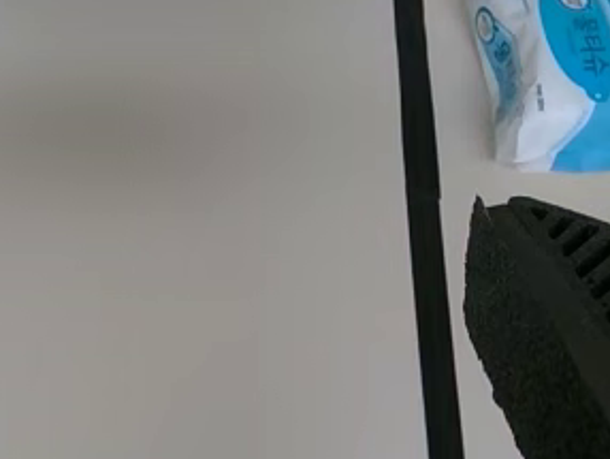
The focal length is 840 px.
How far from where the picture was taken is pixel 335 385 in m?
0.436

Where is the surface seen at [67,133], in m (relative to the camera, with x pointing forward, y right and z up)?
(0.474, -0.138, 0.055)

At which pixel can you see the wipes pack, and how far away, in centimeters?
(581, 75), 44.9 centimeters

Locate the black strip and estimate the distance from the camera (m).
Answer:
[425, 193], 0.479 m

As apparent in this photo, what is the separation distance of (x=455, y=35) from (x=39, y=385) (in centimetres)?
31.8

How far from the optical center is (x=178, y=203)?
1.524 ft

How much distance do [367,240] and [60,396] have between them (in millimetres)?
182

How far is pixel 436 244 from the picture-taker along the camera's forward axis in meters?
0.469

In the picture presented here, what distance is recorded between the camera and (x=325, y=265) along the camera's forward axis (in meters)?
0.459

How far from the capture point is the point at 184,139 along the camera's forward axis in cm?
47.9

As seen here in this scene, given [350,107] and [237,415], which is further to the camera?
[350,107]

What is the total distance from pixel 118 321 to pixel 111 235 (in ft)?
0.158

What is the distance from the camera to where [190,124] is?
483 millimetres

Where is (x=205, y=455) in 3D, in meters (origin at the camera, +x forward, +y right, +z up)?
(0.419, -0.049, -0.111)

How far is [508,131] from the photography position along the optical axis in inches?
18.34

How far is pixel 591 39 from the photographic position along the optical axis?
0.458 metres

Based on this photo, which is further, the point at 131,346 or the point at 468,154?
the point at 468,154

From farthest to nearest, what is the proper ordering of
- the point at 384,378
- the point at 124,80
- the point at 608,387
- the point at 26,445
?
1. the point at 124,80
2. the point at 384,378
3. the point at 26,445
4. the point at 608,387

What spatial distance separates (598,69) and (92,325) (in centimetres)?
29.9
